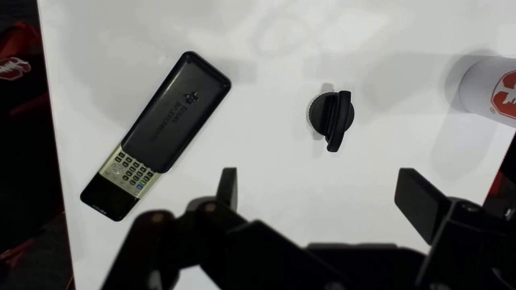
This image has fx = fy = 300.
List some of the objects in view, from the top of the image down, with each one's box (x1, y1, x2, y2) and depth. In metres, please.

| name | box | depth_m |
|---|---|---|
| black graphing calculator | [81, 52, 231, 221] | 0.445 |
| white bottle | [459, 56, 516, 128] | 0.422 |
| black bottle cap | [308, 91, 354, 152] | 0.452 |

